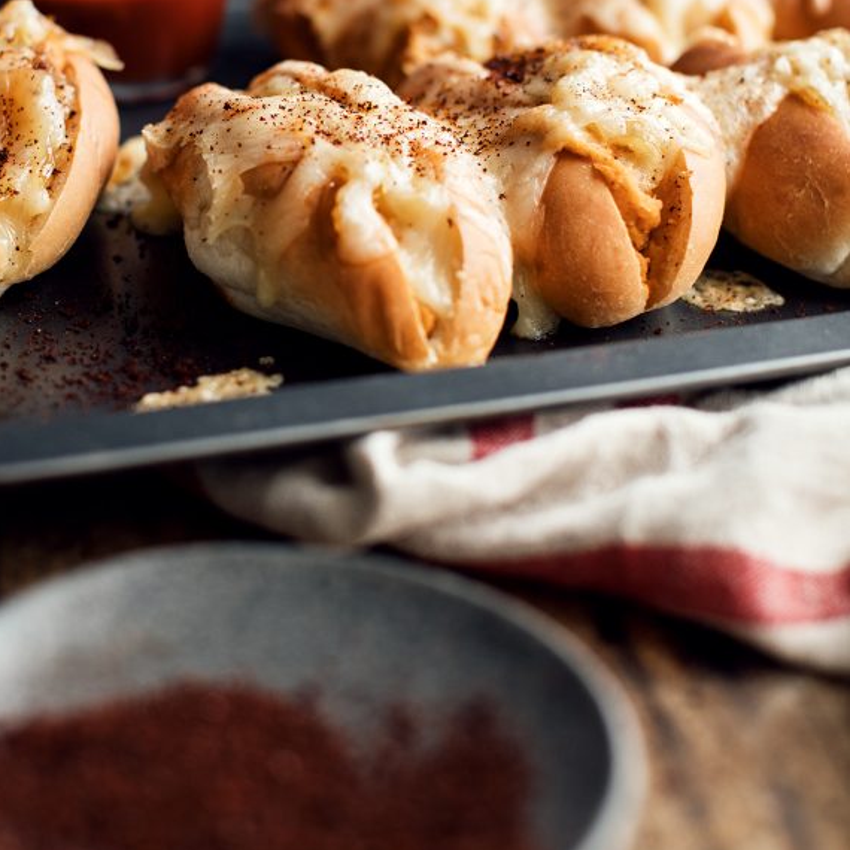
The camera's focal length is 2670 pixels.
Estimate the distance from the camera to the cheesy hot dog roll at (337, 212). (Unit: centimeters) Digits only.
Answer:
59.4
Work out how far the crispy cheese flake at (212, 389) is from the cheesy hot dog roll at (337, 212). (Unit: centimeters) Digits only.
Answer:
4.9
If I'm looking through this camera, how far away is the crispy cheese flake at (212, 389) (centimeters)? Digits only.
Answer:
60.0
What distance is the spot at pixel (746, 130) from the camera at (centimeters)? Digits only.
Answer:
65.5
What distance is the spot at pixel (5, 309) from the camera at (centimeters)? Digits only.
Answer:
63.7
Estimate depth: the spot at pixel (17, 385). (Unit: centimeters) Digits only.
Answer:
60.5
